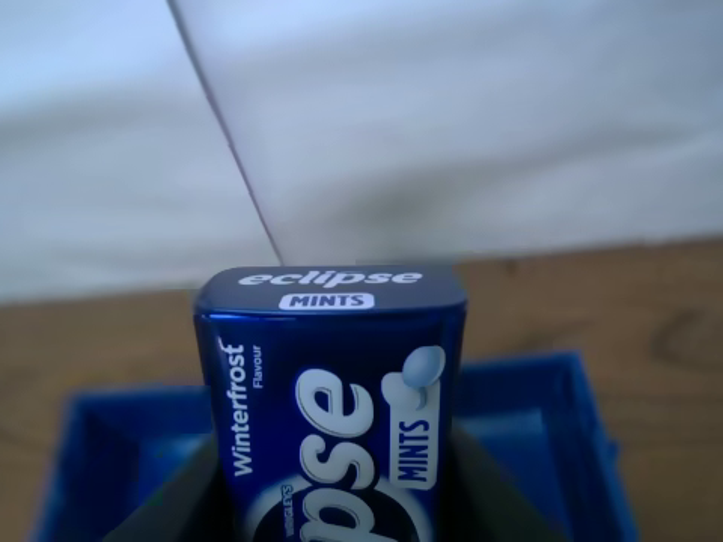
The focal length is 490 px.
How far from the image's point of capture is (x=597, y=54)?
251mm

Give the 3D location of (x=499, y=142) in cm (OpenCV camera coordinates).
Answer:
(8.2, -7.6, 29.4)

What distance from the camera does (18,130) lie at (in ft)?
0.909

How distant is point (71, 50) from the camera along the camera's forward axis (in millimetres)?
240

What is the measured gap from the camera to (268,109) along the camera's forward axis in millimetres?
271

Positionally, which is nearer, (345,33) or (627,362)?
(345,33)

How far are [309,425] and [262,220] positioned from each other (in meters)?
0.291

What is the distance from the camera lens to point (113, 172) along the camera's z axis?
0.999 ft

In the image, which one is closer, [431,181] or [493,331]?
[431,181]

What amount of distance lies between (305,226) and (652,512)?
0.287m

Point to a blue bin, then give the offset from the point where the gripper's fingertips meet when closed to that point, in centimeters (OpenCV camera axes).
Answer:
(552, 437), offset (12.4, 7.6, 22.0)

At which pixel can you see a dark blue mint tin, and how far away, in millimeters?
(333,362), 66 millimeters

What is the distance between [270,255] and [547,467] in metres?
0.242

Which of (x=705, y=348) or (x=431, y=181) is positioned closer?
(x=431, y=181)

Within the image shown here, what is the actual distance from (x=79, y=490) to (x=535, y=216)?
0.334 meters

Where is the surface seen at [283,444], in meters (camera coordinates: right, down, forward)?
(-0.011, 0.025, 0.069)

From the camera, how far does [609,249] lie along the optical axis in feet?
1.331

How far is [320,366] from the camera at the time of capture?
6.6cm

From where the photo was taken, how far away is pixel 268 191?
1.057ft
